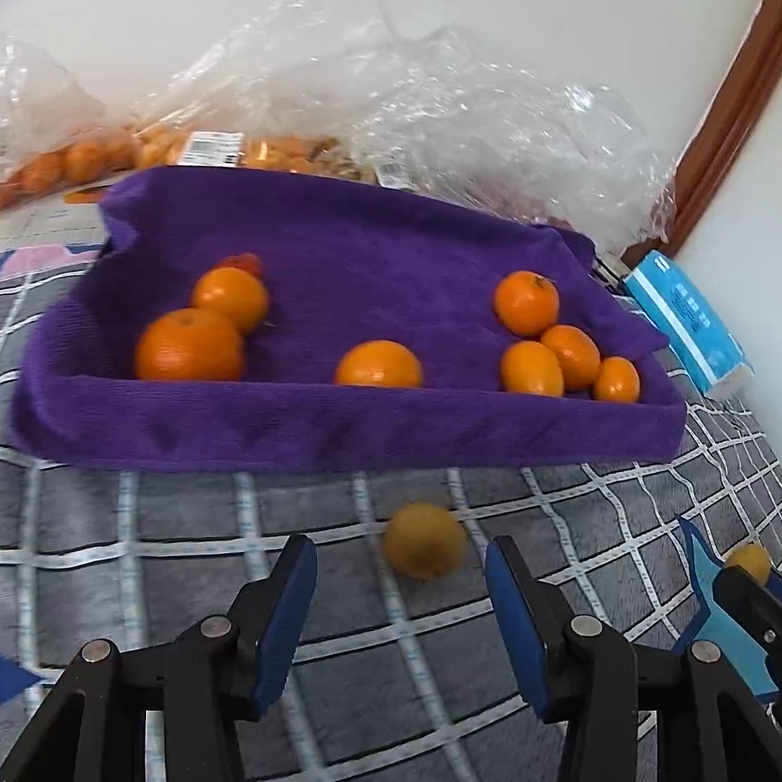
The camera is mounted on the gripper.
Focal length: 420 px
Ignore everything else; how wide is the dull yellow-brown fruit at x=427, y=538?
2.7 cm
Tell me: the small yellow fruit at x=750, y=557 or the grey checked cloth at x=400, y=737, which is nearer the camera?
the grey checked cloth
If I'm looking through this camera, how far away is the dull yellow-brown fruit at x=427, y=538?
13.2 cm
